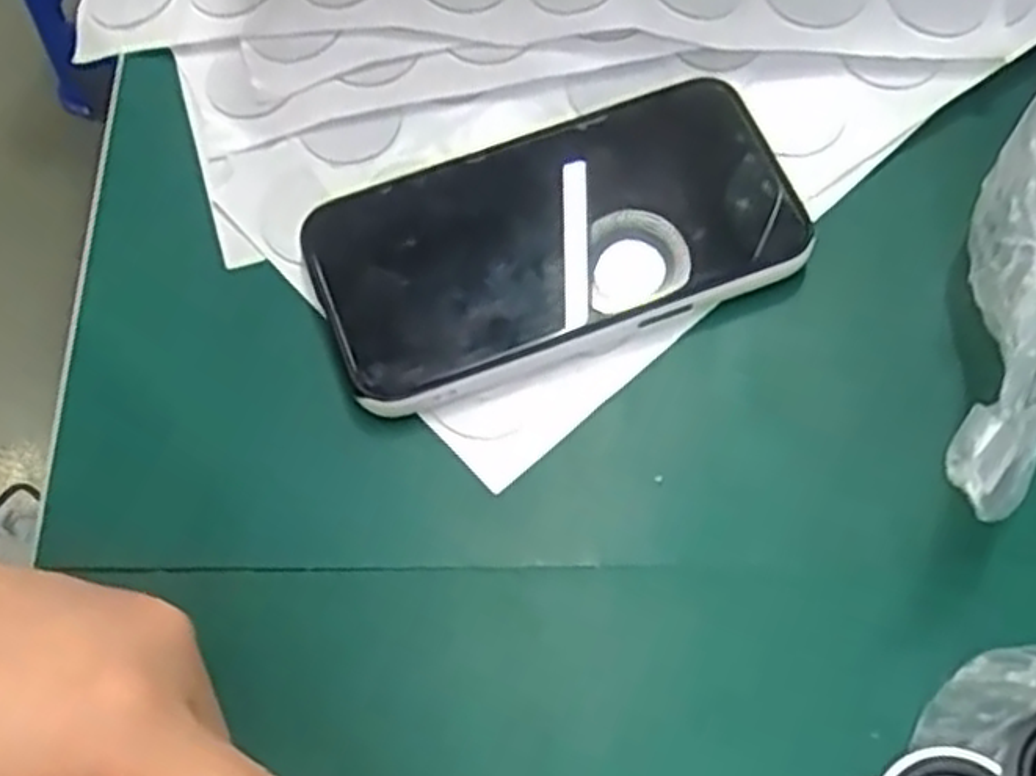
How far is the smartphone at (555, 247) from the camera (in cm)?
31.5
